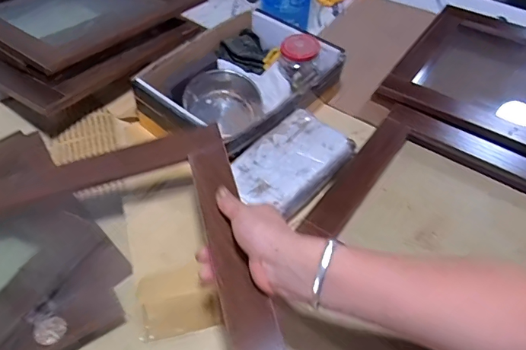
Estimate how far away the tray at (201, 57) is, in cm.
73.5
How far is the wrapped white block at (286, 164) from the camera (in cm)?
63.5
